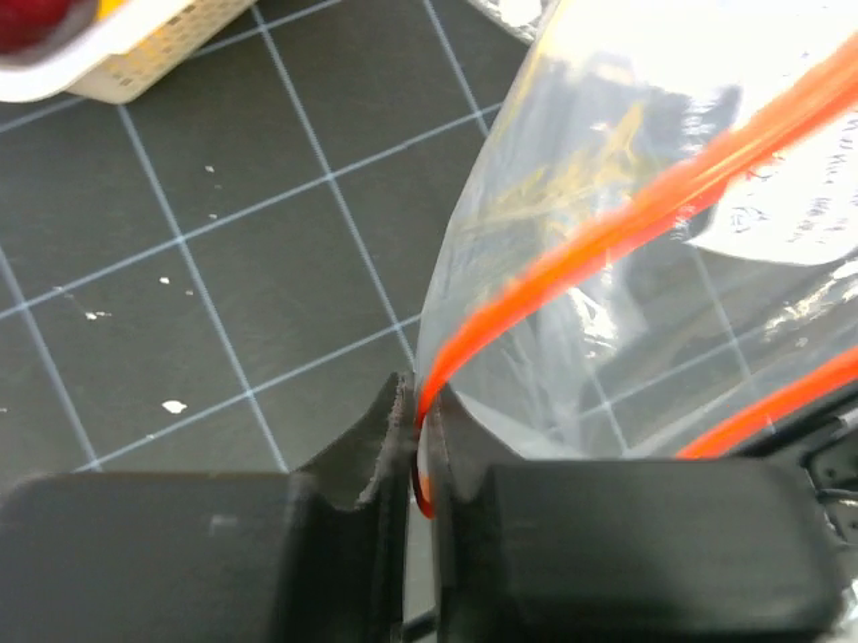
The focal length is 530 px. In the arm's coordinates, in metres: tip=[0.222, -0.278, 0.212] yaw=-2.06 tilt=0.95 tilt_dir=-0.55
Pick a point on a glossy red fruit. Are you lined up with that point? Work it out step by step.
Glossy red fruit: at (40, 23)
Spot straight below the gripper: (395, 374)
Offset right in the image ≈ -0.156 m
Offset up in the image ≈ 0.152 m
Image right, in the arm's axes = (cos(yaw), sin(yaw)) = (cos(-2.06), sin(-2.06)) = (-0.470, -0.883)
Image up, in the arm's axes = (-sin(yaw), cos(yaw)) = (0.883, -0.470)
Move = offset right · image right + offset up · image up = -0.156 · (-0.470, -0.883) + 0.152 · (0.883, -0.470) = (0.208, 0.066) m
New position = tip + move = (0.222, -0.278) + (0.208, 0.066) = (0.430, -0.212) m
Distance to move = √(0.208² + 0.066²) = 0.218 m
Lined up (within 0.02 m)? 0.218 ≥ 0.02, so no
